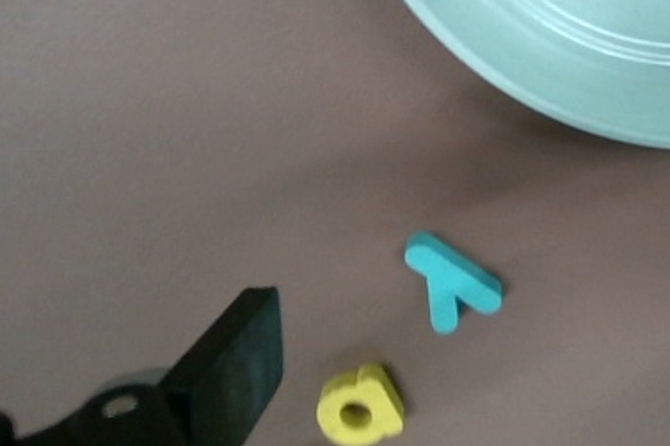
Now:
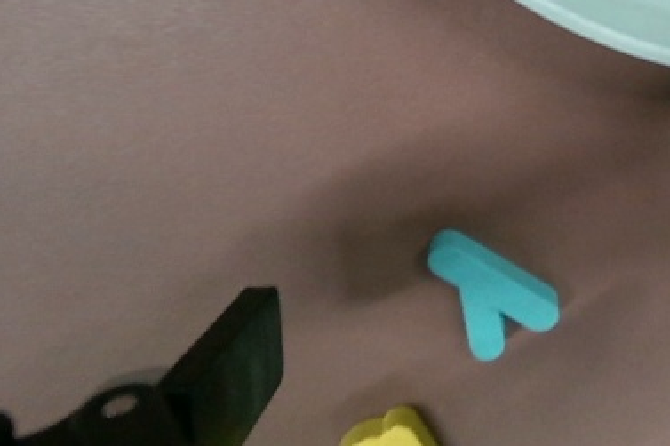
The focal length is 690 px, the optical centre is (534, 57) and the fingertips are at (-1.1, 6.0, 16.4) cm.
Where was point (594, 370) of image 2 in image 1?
[525, 346]
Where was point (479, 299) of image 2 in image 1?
[441, 287]
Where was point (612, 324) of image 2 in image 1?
[541, 312]
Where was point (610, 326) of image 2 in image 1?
[540, 313]
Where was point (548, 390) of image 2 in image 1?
[488, 358]
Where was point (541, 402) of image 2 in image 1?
[482, 367]
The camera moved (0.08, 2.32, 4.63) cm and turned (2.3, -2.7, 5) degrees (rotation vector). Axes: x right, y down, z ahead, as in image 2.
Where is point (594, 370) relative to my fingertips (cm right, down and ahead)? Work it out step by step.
Same point in image 1: (525, 346)
Lens distortion: small
With the camera's turn undone = (525, 346) rotated by (-2.3, 2.7, -5) degrees = (585, 378)
Parallax in x = 585 - 594 = -9 px, too small to triangulate
Depth by eye ~ 17.6 cm
Right of the camera = (x - centre x) * depth / focal length = (594 - 534) * 17.6 / 690 = 1.5 cm
Down from the camera = (y - centre y) * depth / focal length = (370 - 57) * 17.6 / 690 = 8.0 cm
From the fingertips = (right, down, depth) - fingertips = (1.5, 8.0, 17.6) - (-1.1, 6.0, 16.4) = (2.6, 2.0, 1.2) cm
Between the fingers? no
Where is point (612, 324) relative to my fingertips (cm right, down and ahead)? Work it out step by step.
Same point in image 1: (541, 312)
Lens distortion: small, but the point shifts too little to triangulate reliably
Depth by eye ~ 17.3 cm
Right of the camera = (x - centre x) * depth / focal length = (612 - 534) * 17.3 / 690 = 2.0 cm
Down from the camera = (y - centre y) * depth / focal length = (324 - 57) * 17.3 / 690 = 6.7 cm
From the fingertips = (right, down, depth) - fingertips = (2.0, 6.7, 17.3) - (-1.1, 6.0, 16.4) = (3.1, 0.7, 0.9) cm
Between the fingers? maybe
